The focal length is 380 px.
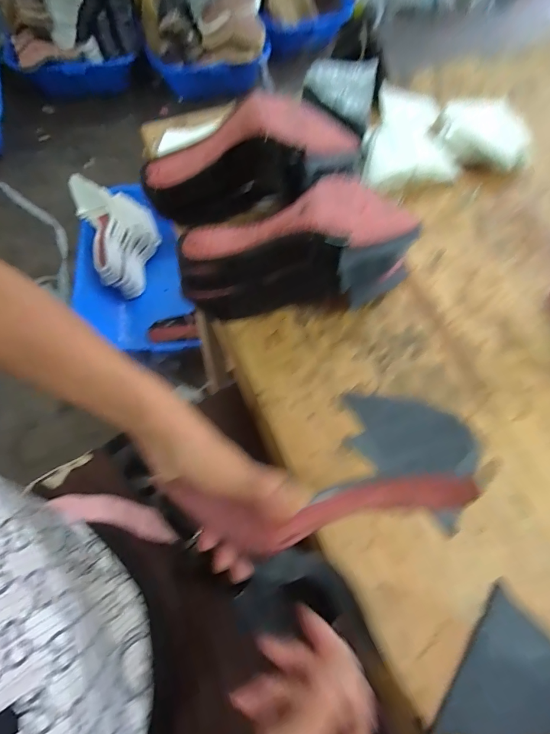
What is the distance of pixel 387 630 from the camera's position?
339 mm

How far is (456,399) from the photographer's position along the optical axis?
437 mm

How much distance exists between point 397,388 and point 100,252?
3.212 ft

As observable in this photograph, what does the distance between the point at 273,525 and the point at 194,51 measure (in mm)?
1856

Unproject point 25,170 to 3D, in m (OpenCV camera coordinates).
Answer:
(-0.926, -0.727, 1.411)

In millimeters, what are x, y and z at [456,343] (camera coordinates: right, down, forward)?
(225, -29, 472)

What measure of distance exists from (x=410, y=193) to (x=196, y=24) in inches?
56.52

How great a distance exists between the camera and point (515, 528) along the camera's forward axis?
0.379 meters

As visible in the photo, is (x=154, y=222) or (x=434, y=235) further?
(x=154, y=222)

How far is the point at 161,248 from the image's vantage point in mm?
1311

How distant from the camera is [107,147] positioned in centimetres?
146.2

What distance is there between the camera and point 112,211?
1.100m

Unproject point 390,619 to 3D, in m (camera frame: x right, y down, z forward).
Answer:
(0.104, 0.227, 0.343)

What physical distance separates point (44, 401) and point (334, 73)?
1.057m

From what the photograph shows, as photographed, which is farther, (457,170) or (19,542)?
(457,170)

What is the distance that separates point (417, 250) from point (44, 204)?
1.415 meters

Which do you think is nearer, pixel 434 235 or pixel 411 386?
pixel 411 386

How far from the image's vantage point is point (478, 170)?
23.15 inches

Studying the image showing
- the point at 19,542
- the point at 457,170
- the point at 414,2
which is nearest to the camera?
the point at 19,542

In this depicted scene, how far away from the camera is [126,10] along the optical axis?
4.895 ft

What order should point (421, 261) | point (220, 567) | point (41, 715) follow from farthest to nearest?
1. point (421, 261)
2. point (220, 567)
3. point (41, 715)

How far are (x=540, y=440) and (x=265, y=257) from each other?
0.363m

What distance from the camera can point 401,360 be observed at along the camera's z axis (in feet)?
1.498
